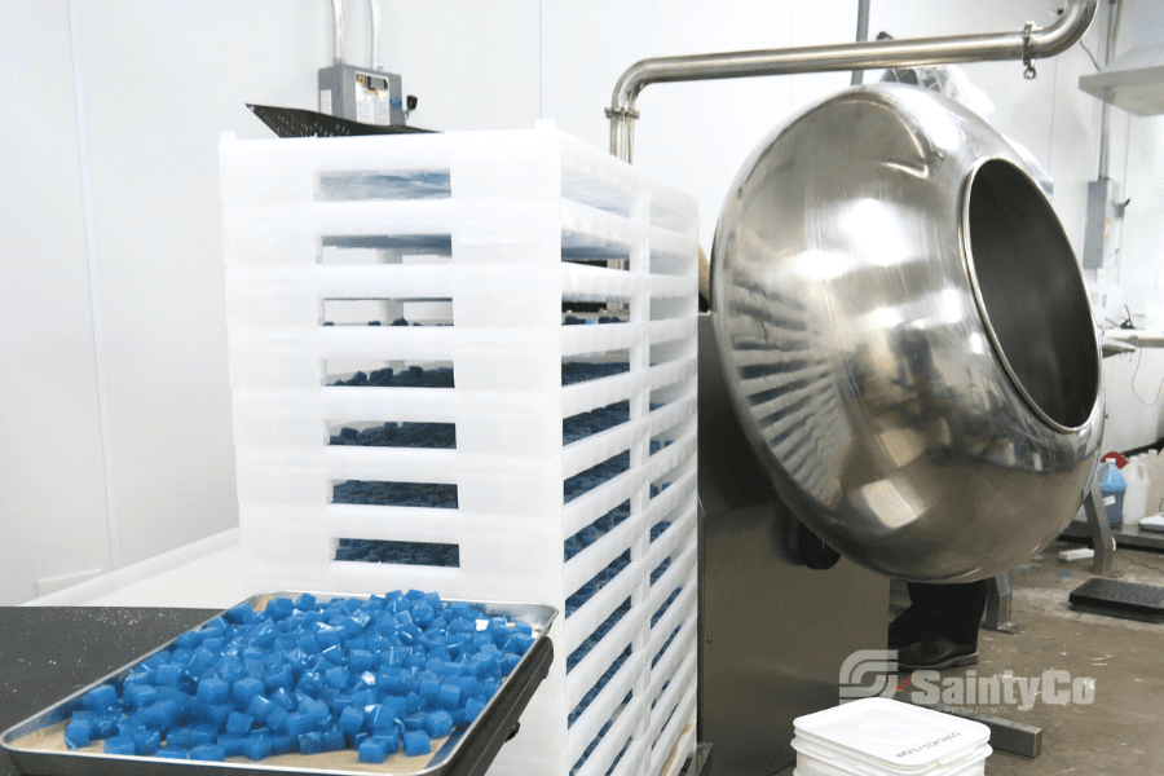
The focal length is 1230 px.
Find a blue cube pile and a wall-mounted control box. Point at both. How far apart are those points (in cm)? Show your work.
Blue cube pile: at (309, 683), depth ≈ 141.0 cm
Wall-mounted control box: at (361, 95), depth ≈ 289.6 cm
Gap in the image plane ≈ 105.2 cm
Depth gap = 289.6 − 141.0 = 148.6 cm
Total distance = √(gap in the image plane² + depth gap²) = √(105.2² + 148.6²) = 182.1 cm
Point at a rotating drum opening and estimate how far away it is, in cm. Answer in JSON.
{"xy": [1030, 294], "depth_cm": 262.3}
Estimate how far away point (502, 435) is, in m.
1.73
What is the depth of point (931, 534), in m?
2.27
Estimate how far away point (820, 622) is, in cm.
286.7
